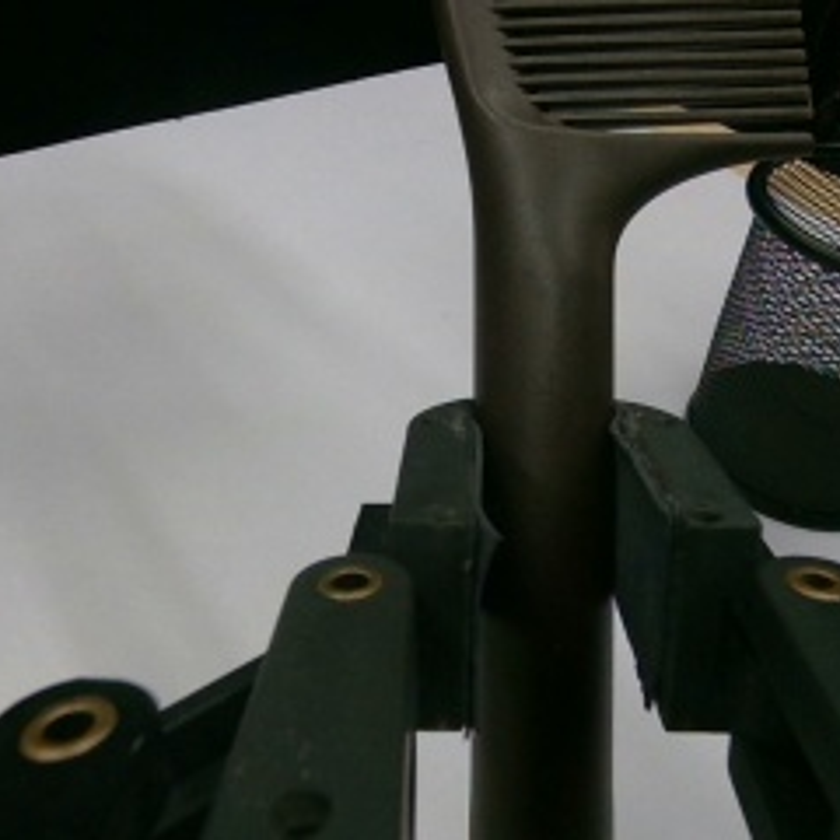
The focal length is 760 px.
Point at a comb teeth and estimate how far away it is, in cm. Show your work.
Location: (624, 64)
Edge pixels: (512, 64), (803, 64)
Apparent size = 803 − 512 = 291 px
Actual size ≈ 3.4 cm
Depth = focal length × actual size ÷ apparent size = 760 × 3.4 ÷ 291 = 8.9 cm
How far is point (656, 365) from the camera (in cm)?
31.3
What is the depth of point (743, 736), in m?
0.07
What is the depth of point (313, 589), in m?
0.06
